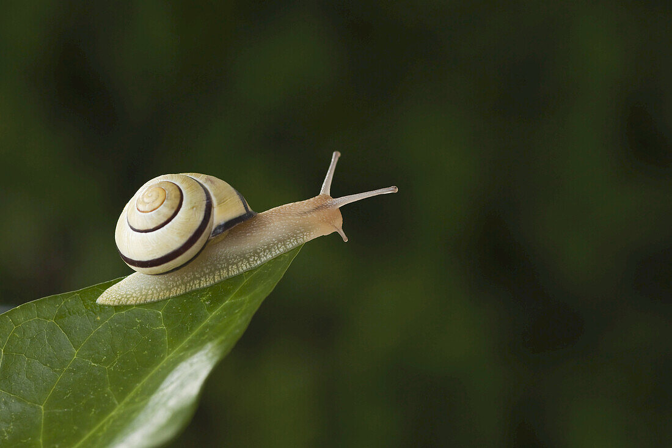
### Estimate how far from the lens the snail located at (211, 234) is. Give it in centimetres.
12.9 centimetres

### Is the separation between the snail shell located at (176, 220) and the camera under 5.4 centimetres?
No

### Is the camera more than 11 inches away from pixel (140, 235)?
No

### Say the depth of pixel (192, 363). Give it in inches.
3.5 inches

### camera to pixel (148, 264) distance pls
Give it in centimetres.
12.1 centimetres

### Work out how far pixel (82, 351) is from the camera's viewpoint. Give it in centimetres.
9.1 centimetres

